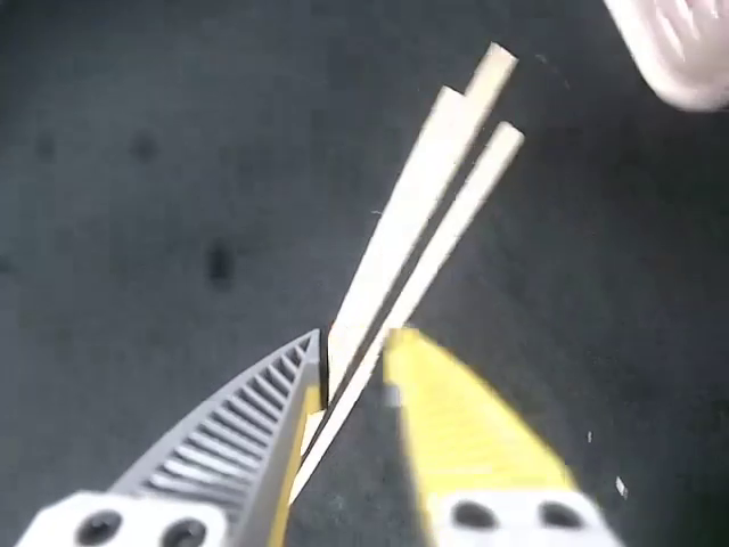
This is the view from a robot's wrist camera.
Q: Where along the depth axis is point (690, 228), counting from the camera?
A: approximately 20.7 centimeters
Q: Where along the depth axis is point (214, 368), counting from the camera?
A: approximately 27.3 centimeters
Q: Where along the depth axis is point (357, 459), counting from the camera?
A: approximately 25.4 centimeters
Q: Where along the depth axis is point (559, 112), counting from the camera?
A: approximately 21.9 centimeters
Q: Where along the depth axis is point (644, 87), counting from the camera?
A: approximately 21.0 centimeters
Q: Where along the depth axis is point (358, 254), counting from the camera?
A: approximately 24.8 centimeters
